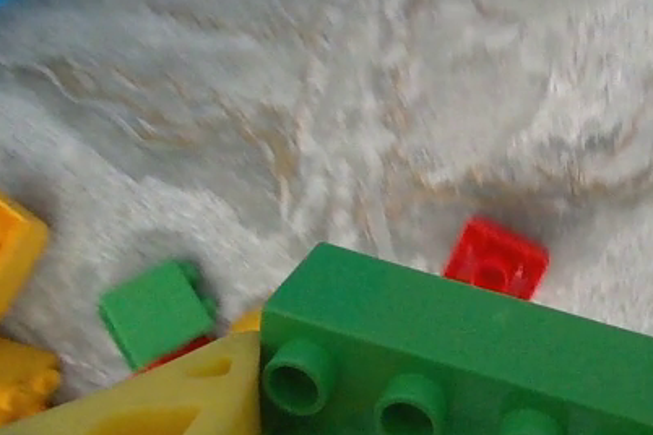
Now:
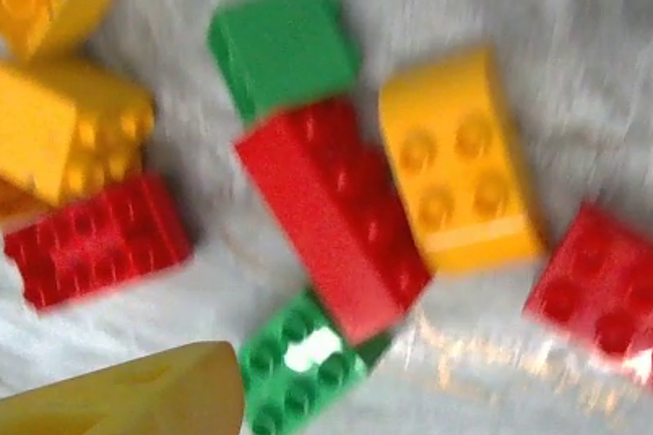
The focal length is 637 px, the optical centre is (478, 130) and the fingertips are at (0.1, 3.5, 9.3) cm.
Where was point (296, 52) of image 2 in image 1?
[167, 310]
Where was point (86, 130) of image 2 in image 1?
[1, 397]
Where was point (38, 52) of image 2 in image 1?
out of view
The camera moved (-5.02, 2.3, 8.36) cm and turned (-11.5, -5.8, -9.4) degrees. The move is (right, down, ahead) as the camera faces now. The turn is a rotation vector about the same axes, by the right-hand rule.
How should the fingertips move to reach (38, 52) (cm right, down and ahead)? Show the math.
Same point in image 1: out of view, so can't triangulate
Estimated depth ≈ 19.4 cm
Right of the camera ≈ -13.6 cm
Down from the camera ≈ -2.4 cm
From the fingertips = (right, down, depth) - fingertips = (-13.6, -2.4, 19.4) - (0.1, 3.5, 9.3) = (-13.7, -5.9, 10.1) cm
Is that point where the fingertips would close? no
